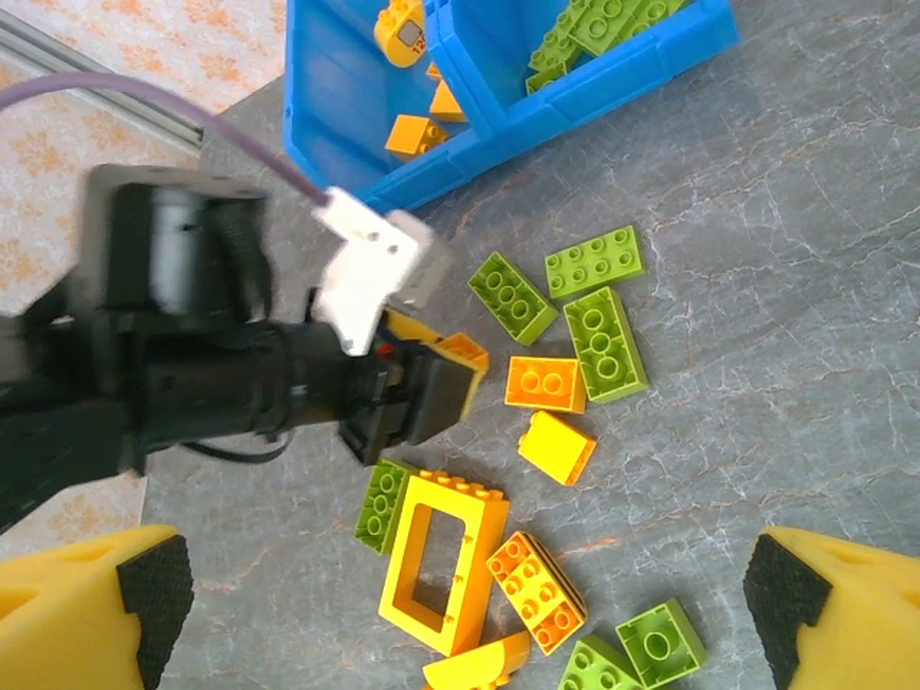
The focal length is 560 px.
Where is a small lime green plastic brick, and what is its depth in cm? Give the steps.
Location: (659, 638)
Endpoints: (632, 661), (694, 629)
Size in pixels = √((694 - 632)² + (661 - 629)²) = 70 px
True size ≈ 3.6 cm
Distance = focal length · true size / size in pixels = 560 · 3.6 / 70 = 28.8 cm
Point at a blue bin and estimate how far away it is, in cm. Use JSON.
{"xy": [347, 94], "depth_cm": 49.3}
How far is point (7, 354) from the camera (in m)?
0.20
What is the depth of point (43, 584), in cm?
7.0
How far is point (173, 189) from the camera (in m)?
0.22
